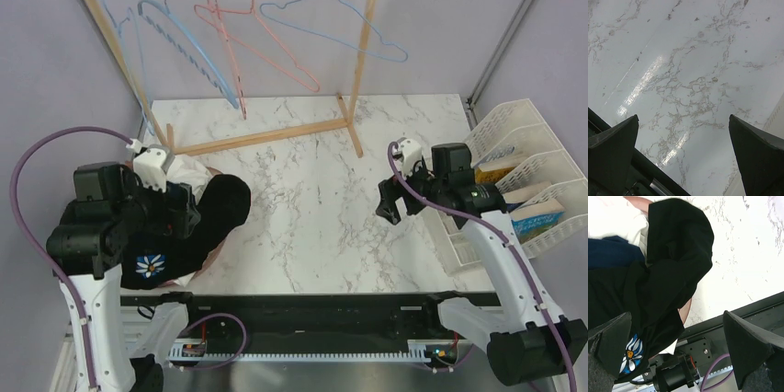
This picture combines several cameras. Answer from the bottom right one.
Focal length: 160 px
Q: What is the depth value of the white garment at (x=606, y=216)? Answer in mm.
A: The camera is 249 mm from the white garment at (x=606, y=216).
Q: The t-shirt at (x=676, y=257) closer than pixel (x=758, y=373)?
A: no
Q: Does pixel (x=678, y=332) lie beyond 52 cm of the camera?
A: no
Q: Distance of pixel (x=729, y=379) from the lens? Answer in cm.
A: Approximately 46.8 cm.
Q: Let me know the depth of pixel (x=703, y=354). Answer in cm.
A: Looks like 45.0 cm.
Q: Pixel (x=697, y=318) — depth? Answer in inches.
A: Roughly 18.0 in from the viewpoint.
